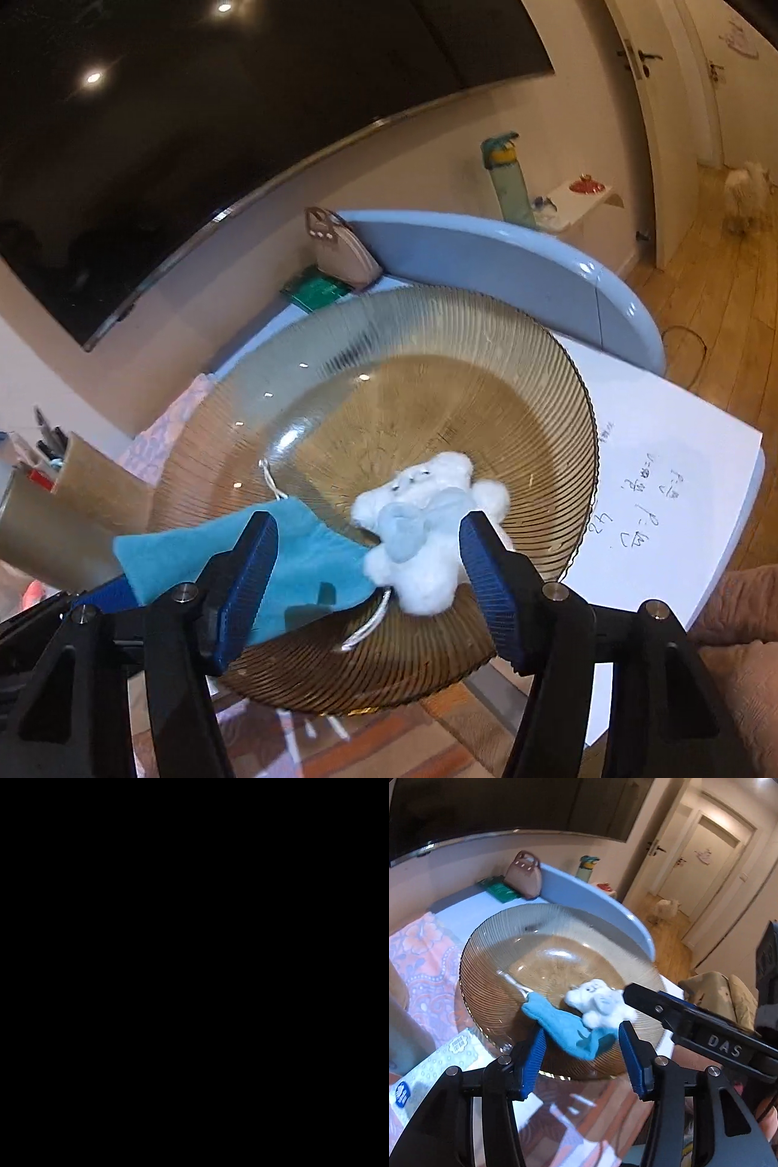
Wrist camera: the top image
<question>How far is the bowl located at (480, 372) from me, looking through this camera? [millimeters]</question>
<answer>272 millimeters</answer>
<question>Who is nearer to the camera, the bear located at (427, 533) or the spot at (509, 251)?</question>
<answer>the bear located at (427, 533)</answer>
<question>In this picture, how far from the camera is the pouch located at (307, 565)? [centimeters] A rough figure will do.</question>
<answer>19 centimeters</answer>
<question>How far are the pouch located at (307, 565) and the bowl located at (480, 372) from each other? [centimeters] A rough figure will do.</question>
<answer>18 centimeters</answer>
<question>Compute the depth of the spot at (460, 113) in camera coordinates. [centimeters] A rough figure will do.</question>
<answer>56 centimeters</answer>
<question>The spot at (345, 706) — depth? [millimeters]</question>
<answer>101 millimeters</answer>
